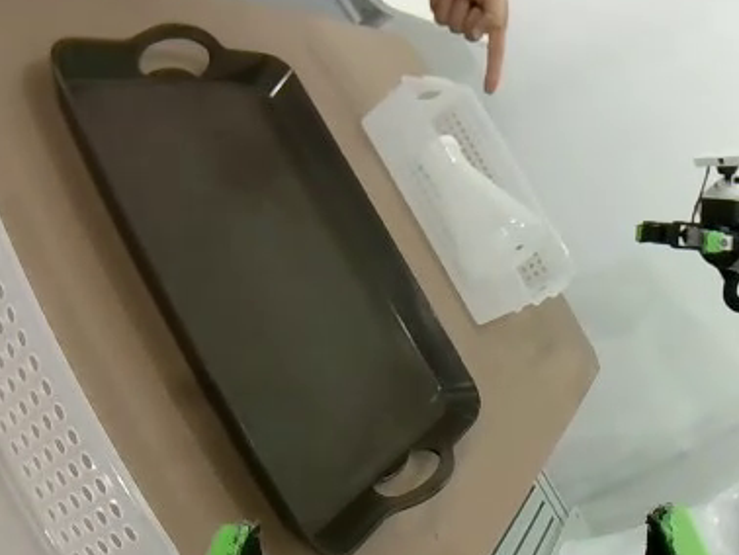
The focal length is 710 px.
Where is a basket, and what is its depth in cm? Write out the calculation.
Position in the image: (515, 286)
Edges: (403, 80), (532, 304)
Apparent size = sqrt((532 - 403)^2 + (304 - 80)^2) = 258 px
Physical size: about 27.4 cm
Distance = focal length * physical size / apparent size = 710 * 27.4 / 258 = 75.4 cm
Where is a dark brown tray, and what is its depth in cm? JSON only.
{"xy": [298, 313], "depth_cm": 52.7}
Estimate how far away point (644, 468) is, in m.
1.833
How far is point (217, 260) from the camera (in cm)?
48.2
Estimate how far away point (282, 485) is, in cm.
43.7
